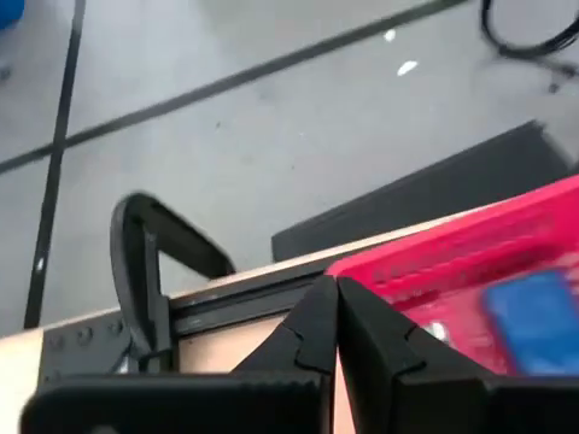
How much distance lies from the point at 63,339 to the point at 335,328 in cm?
20.8

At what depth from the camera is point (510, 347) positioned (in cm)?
16.1

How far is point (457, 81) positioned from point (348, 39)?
0.432 meters

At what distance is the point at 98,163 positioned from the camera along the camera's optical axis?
1.520 metres

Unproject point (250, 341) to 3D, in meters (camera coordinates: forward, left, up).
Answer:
(0.214, 0.021, -0.069)

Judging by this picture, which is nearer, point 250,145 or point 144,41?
point 250,145

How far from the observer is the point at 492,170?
556 millimetres

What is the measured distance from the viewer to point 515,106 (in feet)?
3.582

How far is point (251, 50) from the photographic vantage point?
151.9 centimetres

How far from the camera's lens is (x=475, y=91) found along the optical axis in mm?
1150

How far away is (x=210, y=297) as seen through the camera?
8.41 inches

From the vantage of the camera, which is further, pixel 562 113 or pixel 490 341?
pixel 562 113

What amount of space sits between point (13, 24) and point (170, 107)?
137.3cm

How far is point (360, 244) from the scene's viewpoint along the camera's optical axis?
0.208 metres

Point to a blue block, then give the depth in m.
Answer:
(545, 324), 0.160 m

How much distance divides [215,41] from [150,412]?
1.755 metres

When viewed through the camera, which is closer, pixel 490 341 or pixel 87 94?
pixel 490 341

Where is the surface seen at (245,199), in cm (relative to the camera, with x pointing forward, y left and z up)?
(124.1, 13.8, 5.5)
